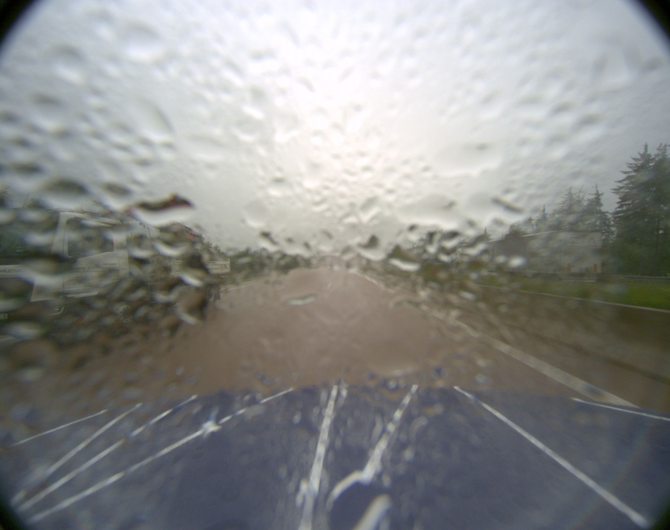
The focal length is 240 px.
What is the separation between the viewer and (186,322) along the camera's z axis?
762cm

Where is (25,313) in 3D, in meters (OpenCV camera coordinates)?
(-6.16, 0.90, 4.67)

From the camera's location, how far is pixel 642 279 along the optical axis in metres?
14.1

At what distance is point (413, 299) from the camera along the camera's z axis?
10.5 m

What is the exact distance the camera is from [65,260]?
4.76 metres

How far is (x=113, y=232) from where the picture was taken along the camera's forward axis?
18.8ft

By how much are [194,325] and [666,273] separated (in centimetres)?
2415

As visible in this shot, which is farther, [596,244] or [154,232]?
[596,244]

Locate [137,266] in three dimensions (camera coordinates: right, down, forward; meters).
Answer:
(-5.39, -0.03, 6.38)

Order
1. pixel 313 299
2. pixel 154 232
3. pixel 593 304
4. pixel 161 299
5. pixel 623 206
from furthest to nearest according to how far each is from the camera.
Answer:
pixel 623 206 > pixel 313 299 > pixel 154 232 > pixel 161 299 > pixel 593 304

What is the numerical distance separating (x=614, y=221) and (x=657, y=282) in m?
4.13

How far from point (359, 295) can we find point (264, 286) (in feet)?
36.0

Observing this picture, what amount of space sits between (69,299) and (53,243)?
106 inches

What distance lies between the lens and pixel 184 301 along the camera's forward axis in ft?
26.1

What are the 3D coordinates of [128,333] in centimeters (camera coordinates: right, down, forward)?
(-518, 164, 585)

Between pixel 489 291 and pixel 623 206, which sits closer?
pixel 489 291

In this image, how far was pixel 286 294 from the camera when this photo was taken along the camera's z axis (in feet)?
46.2

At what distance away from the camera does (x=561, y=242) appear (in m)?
16.7

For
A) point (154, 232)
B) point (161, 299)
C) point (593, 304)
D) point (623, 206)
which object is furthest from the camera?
point (623, 206)

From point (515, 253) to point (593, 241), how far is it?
6.48 m

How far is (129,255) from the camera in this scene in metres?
6.09

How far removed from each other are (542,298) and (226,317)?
8.92 meters

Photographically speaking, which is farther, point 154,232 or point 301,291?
point 301,291
